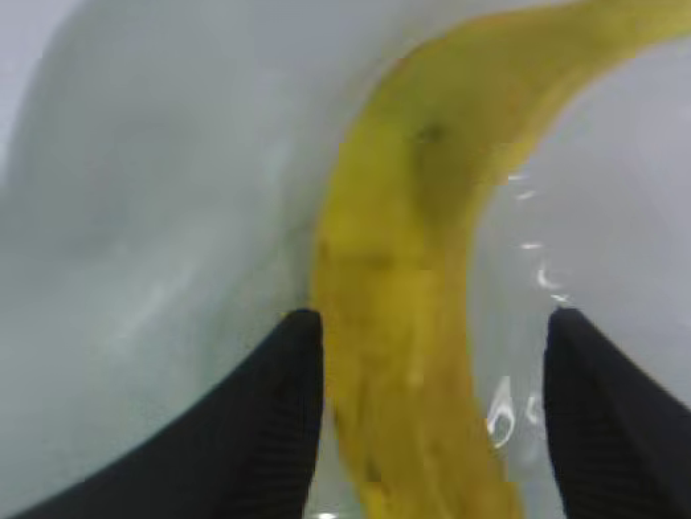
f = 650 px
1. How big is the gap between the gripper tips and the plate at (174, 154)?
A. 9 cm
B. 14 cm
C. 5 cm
A
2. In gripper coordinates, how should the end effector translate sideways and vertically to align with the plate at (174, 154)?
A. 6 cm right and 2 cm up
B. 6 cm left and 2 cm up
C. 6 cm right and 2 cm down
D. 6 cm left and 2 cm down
B
